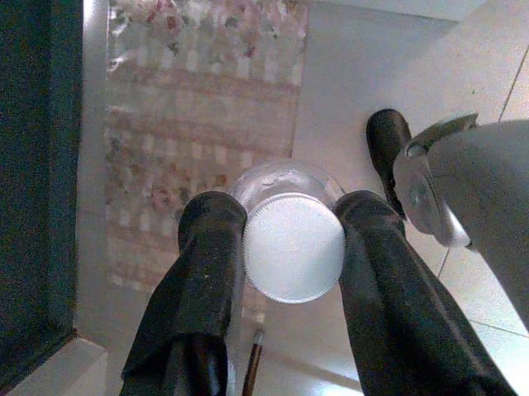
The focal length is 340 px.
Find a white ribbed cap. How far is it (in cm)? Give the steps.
Position in the image: (294, 238)
Endpoints: (293, 193), (293, 303)
Apparent size = 303 - 193 = 110 px
True size ~ 3.1 cm
Depth = focal length * true size / apparent size = 340 * 3.1 / 110 = 9.6 cm
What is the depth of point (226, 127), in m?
0.650
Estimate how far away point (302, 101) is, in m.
0.608
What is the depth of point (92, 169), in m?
0.734
